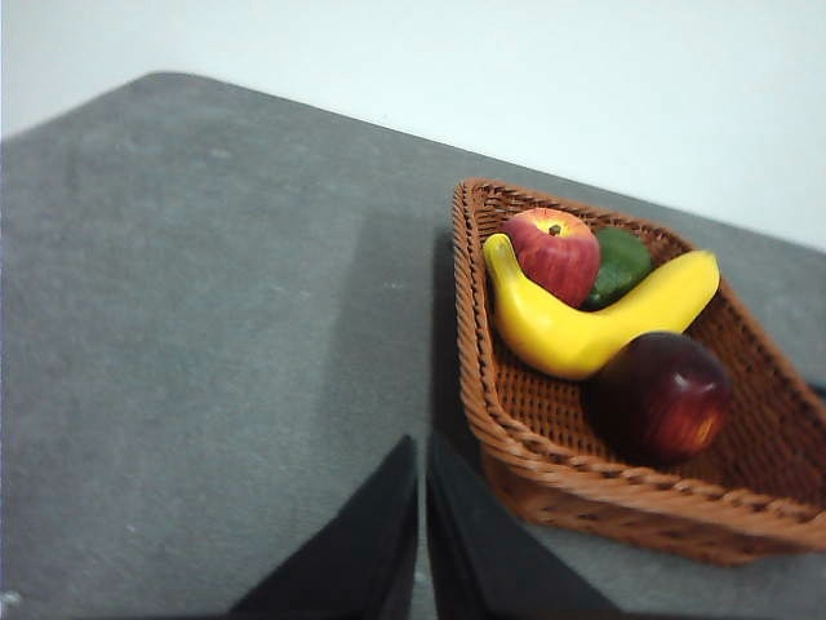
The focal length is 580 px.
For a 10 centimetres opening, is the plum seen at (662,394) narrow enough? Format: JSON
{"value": true}
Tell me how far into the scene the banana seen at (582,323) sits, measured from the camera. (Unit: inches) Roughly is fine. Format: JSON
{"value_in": 13}
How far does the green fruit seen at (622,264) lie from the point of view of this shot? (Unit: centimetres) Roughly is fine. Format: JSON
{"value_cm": 40}
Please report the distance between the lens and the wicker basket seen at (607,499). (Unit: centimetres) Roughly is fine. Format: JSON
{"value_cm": 22}
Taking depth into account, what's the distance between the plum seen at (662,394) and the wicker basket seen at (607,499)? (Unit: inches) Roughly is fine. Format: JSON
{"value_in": 3}
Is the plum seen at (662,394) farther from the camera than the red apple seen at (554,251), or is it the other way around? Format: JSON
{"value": "red apple"}
